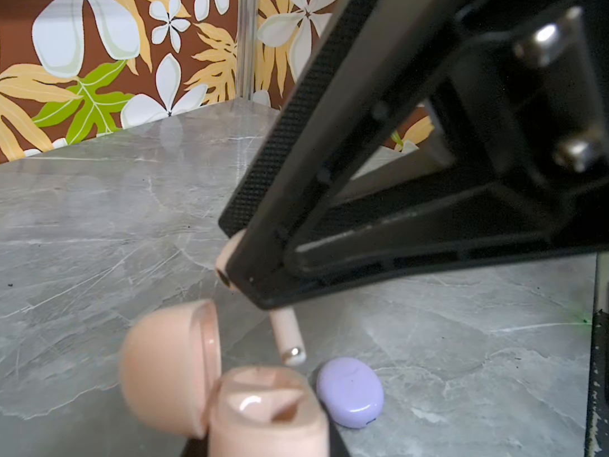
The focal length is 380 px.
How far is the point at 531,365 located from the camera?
362 mm

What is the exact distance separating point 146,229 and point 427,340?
1.046 ft

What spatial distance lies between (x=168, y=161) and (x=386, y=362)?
427 millimetres

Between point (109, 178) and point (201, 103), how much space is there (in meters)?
0.392

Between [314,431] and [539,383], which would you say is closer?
[314,431]

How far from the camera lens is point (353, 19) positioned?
0.082m

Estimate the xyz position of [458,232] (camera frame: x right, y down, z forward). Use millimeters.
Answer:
(32, 0, 84)

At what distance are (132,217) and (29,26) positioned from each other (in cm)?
33.0

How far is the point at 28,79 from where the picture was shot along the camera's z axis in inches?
20.53

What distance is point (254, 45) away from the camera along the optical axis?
2.866ft

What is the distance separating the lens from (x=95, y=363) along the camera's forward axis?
0.287 m

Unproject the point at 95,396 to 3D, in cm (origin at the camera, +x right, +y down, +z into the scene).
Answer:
(-15.5, 11.6, 26.8)

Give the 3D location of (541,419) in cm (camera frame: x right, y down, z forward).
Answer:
(17.9, 13.7, 32.1)

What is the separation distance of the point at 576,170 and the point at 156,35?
2.512 ft

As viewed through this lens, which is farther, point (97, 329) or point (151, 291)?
point (151, 291)

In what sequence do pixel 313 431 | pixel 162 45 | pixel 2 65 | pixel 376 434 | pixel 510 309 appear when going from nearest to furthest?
pixel 313 431
pixel 376 434
pixel 510 309
pixel 2 65
pixel 162 45

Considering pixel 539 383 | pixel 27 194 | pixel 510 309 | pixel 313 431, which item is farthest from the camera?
pixel 27 194

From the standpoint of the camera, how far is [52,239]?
39.1 centimetres

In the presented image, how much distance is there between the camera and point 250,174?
3.64 inches

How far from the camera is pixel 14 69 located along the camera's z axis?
0.502 m

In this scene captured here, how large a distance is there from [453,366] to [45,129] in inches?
25.65

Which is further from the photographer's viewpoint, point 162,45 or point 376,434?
point 162,45

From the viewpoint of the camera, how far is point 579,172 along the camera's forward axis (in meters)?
0.071
